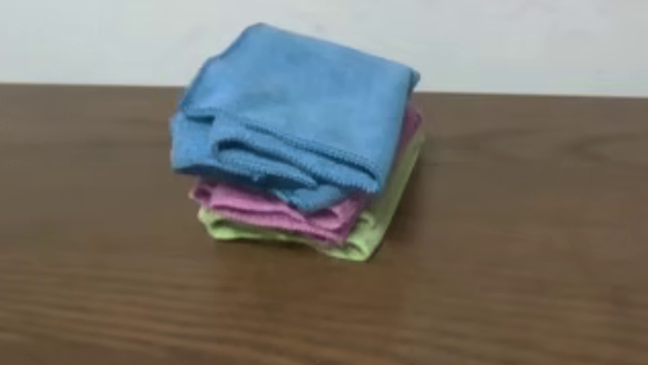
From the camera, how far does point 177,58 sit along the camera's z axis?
718 millimetres

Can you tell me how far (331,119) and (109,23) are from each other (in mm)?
421

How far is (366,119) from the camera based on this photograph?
394 millimetres

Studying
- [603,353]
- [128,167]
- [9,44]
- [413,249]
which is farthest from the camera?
[9,44]

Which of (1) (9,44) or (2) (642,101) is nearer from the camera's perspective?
(2) (642,101)

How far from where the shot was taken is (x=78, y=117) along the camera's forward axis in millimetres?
631

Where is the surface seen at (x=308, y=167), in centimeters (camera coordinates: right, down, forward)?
(-0.8, -0.8, 36.2)

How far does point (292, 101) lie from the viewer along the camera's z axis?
40.1 cm

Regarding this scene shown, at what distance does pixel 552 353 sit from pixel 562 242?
0.099 metres

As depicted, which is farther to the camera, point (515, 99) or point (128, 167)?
point (515, 99)

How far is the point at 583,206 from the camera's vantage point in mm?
436

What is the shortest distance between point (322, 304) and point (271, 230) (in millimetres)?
64

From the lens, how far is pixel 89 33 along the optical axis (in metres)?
0.730

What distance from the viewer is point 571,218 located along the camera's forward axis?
0.426 metres

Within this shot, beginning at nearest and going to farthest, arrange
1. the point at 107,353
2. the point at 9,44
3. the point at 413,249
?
the point at 107,353 → the point at 413,249 → the point at 9,44

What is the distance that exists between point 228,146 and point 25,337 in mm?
153

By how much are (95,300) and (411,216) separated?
0.668 ft

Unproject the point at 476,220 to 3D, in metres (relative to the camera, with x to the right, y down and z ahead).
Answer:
(0.100, 0.025, 0.432)

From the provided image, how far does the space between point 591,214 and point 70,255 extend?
0.340 m

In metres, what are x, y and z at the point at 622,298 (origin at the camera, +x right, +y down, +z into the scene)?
(0.164, 0.064, 0.355)

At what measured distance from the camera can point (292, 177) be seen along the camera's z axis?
365mm

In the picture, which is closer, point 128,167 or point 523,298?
point 523,298

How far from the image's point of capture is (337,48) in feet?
1.506
